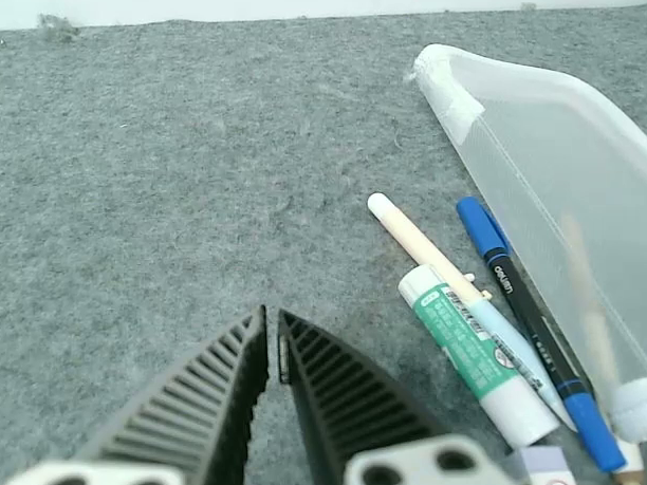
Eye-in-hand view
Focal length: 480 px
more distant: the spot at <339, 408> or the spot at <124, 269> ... The spot at <124, 269>
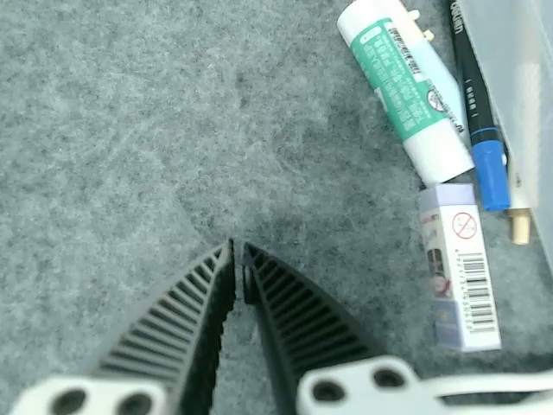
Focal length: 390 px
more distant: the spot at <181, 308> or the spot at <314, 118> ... The spot at <314, 118>
